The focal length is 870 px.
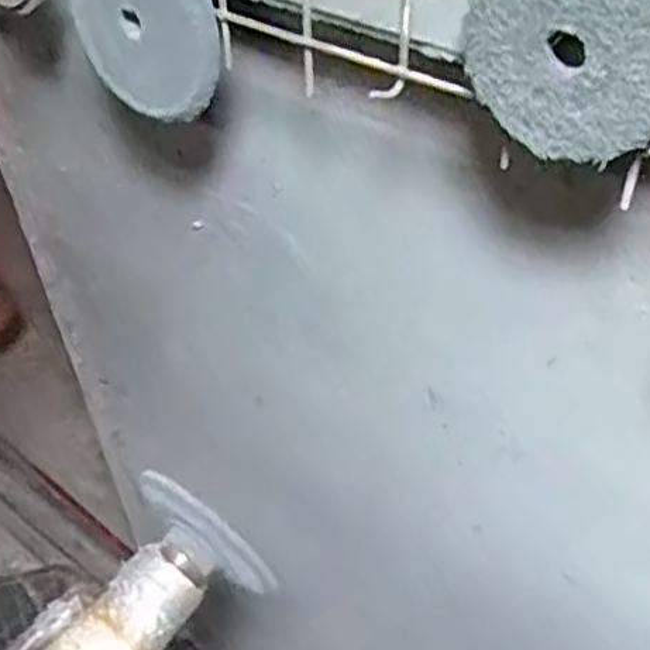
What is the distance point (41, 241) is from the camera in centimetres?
81.1

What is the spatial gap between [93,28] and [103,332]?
1.446ft

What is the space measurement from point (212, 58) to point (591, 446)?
333 millimetres

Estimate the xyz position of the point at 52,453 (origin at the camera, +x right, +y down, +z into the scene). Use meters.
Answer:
(-0.617, 0.291, 1.952)

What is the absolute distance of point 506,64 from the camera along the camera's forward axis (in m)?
0.35

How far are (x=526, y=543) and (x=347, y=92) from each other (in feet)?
1.22

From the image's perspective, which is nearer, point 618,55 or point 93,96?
point 618,55

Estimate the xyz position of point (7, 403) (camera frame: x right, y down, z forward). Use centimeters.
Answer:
(-68.6, 17.1, 185.6)

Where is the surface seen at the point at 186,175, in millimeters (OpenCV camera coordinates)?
(-103, -112, 644)

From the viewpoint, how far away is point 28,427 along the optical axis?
190.7 centimetres

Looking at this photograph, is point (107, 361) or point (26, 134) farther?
point (107, 361)

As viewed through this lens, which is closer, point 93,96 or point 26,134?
point 93,96

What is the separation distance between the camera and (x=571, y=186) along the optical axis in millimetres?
436

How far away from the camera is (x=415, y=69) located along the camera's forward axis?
15.79 inches

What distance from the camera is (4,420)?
6.190 ft

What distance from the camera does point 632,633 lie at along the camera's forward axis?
2.129 ft

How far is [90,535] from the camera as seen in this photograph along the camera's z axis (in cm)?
150.8

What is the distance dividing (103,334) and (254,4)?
0.52 metres

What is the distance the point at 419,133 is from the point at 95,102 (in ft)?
0.94

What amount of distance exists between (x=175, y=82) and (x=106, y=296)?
40.9cm

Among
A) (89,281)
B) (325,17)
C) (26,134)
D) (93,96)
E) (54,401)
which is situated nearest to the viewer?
(325,17)

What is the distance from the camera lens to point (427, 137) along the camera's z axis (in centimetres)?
48.2

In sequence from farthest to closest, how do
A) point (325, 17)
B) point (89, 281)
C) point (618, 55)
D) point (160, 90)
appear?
point (89, 281)
point (160, 90)
point (325, 17)
point (618, 55)
